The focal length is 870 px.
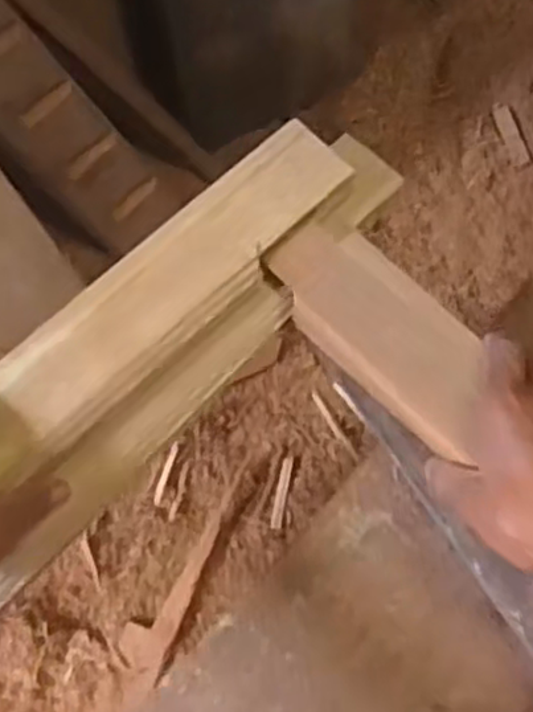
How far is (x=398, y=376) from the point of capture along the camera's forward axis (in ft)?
1.85

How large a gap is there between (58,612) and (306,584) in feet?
1.85

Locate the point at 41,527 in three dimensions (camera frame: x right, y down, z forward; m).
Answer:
(-0.142, 0.106, 0.583)

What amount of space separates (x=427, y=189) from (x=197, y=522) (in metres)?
0.57

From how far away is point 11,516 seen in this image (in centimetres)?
56.2

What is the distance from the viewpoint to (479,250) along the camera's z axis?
1236mm

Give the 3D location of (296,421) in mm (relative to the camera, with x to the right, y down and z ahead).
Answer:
(41, 81, 1149)

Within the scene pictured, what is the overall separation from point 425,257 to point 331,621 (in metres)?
0.72

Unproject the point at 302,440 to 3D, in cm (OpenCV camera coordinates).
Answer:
(4.8, 10.4, 114.8)

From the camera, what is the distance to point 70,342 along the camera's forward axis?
0.58m

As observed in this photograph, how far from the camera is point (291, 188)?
593mm

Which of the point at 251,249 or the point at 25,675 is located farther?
the point at 25,675

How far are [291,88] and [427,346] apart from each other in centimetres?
76.6

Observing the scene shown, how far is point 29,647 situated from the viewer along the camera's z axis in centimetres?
108.8

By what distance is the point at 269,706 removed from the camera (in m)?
0.61

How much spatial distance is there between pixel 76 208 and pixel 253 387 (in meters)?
0.33

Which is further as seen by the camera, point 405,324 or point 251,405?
point 251,405

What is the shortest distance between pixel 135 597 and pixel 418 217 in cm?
63.3

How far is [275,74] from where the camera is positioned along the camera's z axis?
120.0 centimetres

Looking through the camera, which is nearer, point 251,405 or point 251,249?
point 251,249

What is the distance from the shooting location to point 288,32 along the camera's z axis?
1156 mm
